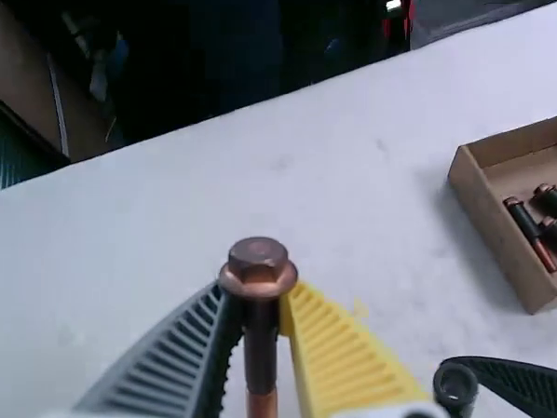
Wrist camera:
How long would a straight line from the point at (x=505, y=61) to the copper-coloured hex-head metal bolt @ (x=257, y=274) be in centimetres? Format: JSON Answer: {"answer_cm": 47.7}
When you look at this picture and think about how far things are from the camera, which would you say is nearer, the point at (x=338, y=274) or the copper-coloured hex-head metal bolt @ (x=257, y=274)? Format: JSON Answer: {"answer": "copper-coloured hex-head metal bolt @ (x=257, y=274)"}
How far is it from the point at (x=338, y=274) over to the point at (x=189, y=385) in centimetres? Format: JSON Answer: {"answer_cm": 30.9}
